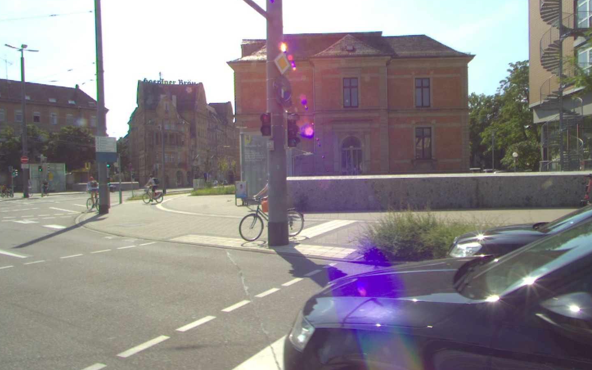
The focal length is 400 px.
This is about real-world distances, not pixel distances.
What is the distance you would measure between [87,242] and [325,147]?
77.9 feet

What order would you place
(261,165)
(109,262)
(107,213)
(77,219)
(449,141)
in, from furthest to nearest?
(449,141)
(261,165)
(107,213)
(77,219)
(109,262)

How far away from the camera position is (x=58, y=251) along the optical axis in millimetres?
10182

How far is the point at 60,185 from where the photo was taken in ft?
212

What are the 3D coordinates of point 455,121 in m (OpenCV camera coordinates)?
(13.50, -5.17, 32.96)

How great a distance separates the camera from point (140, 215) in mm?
18632

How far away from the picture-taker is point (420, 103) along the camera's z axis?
38.4 metres

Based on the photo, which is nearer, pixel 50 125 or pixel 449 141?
pixel 449 141

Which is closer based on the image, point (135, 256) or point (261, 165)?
point (135, 256)

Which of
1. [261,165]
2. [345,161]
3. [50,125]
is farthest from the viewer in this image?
[50,125]

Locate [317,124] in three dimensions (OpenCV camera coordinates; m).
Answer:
(1.88, -4.89, 33.48)

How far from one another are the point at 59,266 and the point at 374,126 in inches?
1097

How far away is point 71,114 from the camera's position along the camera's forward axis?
3239 inches

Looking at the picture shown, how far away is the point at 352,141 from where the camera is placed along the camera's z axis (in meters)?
39.4

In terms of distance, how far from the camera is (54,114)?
80.9 metres

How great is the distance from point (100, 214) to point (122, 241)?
31.1ft

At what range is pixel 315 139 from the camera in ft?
112

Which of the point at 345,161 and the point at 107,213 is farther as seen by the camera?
the point at 345,161

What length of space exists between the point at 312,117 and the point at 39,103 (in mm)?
66685

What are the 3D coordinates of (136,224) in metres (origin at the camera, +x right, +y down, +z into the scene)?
(-5.92, 1.43, 15.65)

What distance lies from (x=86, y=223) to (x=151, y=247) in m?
7.91

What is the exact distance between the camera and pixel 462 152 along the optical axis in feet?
108

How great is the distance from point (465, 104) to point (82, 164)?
68.6 metres
